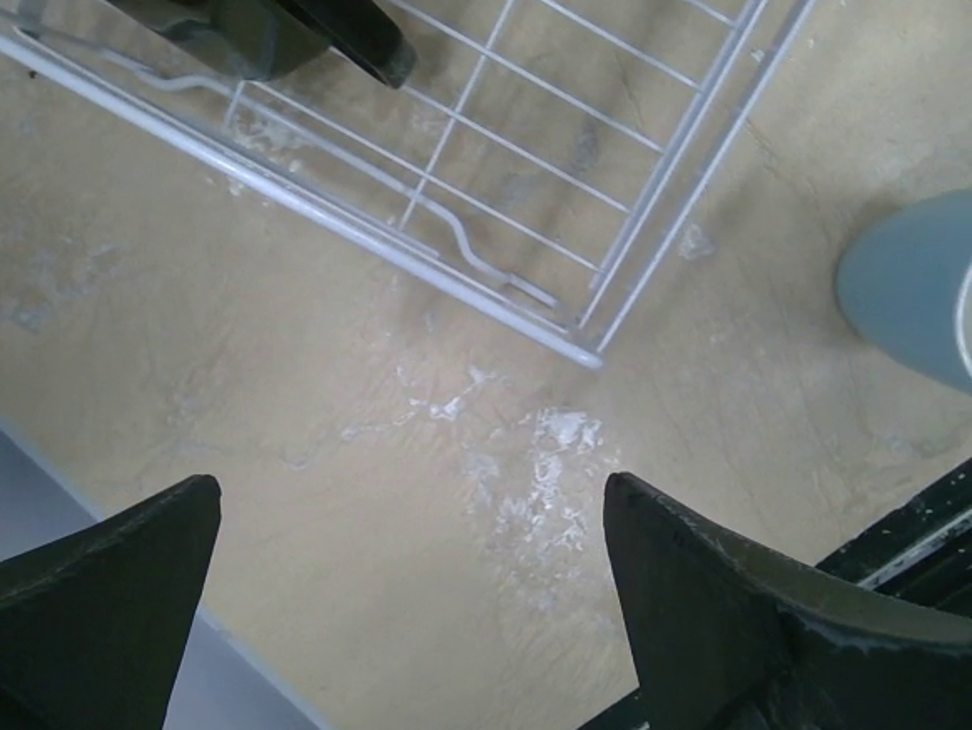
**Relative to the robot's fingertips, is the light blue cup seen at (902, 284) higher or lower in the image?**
Higher.

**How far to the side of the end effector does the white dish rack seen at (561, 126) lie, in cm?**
Right 6.4 cm.

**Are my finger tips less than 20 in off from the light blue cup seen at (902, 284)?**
Yes.

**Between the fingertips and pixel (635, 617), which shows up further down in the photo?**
Pixel (635, 617).

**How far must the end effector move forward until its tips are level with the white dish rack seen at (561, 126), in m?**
0.211 m.

